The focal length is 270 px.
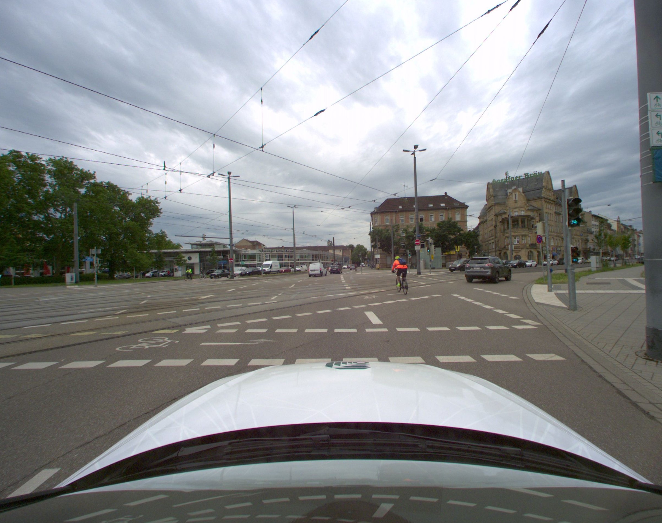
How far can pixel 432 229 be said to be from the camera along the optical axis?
203 feet

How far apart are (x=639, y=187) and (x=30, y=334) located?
39.8ft

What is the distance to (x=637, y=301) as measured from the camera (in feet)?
24.8

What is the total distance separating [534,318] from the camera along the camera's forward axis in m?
6.51

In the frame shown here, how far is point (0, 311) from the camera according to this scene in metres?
10.9

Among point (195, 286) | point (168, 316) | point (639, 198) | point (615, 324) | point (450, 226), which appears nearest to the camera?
point (639, 198)

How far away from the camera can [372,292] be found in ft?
41.3

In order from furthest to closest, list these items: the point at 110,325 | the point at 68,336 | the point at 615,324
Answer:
the point at 110,325 → the point at 68,336 → the point at 615,324

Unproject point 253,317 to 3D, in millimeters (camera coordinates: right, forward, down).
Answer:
(-2103, 7427, 1521)

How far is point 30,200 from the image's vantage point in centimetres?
4646

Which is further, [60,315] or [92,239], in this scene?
[92,239]

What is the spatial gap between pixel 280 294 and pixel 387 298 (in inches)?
217

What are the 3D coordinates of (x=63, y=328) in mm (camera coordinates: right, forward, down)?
(-6610, 6972, 1641)

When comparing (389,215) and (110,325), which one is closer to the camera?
(110,325)

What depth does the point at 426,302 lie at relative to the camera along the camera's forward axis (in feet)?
30.5

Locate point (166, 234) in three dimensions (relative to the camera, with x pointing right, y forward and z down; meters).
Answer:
(-35.44, 59.50, -5.77)

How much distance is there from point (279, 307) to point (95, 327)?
15.3 feet

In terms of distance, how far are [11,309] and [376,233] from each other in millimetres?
57184

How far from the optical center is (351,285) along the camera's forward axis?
17.3 meters

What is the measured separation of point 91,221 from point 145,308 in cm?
4692

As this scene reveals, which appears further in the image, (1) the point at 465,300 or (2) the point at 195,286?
(2) the point at 195,286

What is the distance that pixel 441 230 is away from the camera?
5930 centimetres

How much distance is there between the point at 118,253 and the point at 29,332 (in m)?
53.4
